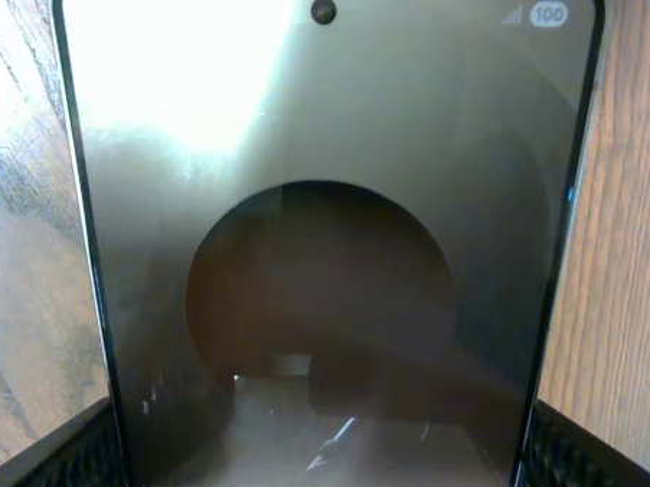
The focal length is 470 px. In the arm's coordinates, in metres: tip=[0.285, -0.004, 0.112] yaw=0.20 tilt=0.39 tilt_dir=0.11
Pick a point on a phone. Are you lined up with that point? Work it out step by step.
Phone: pixel (326, 143)
Where the gripper would land: (327, 425)
Gap right in the picture ≈ 0.000 m
Gap up in the picture ≈ 0.057 m
Picture right, in the arm's axes = (cos(yaw), sin(yaw)) = (cos(0.20), sin(0.20)) = (0.980, 0.199)
Picture up, in the arm's axes = (-sin(yaw), cos(yaw)) = (-0.199, 0.980)
Move = gap right * picture right + gap up * picture up = 0.000 * (0.980, 0.199) + 0.057 * (-0.199, 0.980) = (-0.011, 0.056) m
New position = tip + move = (0.285, -0.004) + (-0.011, 0.056) = (0.274, 0.052) m
Distance to move = sqrt((-0.011)^2 + 0.056^2) = 0.057 m
Lined up (within 0.02 m)? 0.057 >= 0.02, so no
